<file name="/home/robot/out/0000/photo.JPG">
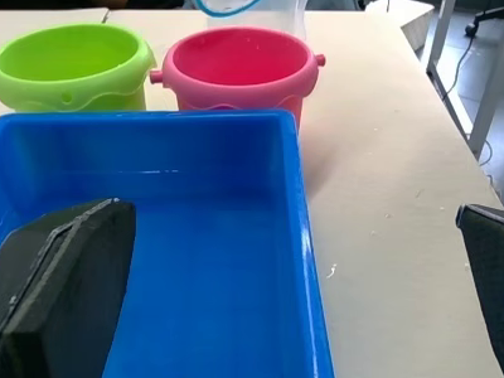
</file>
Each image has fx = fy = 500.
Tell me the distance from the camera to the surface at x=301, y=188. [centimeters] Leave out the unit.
25.8

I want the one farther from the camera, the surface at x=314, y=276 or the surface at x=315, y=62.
surface at x=315, y=62

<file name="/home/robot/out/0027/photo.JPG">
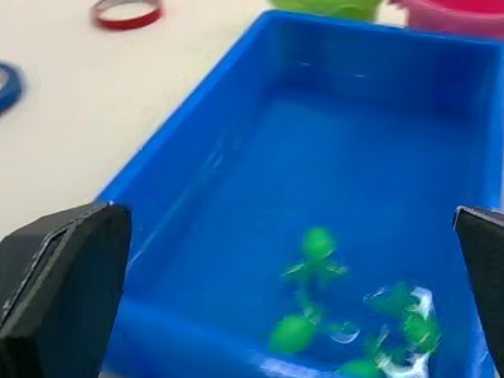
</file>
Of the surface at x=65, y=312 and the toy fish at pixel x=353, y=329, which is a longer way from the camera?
toy fish at pixel x=353, y=329

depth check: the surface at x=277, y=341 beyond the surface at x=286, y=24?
no

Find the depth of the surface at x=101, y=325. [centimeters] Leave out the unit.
8.0

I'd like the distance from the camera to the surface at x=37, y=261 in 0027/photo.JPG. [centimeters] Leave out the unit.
6.8

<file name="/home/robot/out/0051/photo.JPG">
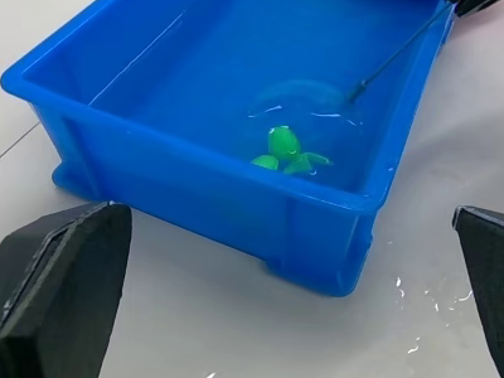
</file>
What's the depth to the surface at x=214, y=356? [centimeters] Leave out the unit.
23.1

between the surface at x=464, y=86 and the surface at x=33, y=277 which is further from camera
surface at x=464, y=86

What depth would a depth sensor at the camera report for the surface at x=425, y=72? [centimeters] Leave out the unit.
24.7

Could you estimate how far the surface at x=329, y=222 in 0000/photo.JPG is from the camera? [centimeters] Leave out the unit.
35.7

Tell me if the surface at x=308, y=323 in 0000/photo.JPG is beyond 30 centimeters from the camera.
no

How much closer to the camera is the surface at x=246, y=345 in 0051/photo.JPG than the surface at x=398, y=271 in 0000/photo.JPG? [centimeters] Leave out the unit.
8.3

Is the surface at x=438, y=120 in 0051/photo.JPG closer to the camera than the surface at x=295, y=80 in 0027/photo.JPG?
yes

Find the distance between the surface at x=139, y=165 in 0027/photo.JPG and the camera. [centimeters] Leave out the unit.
26.9

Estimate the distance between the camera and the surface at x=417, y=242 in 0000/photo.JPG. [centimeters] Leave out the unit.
33.9

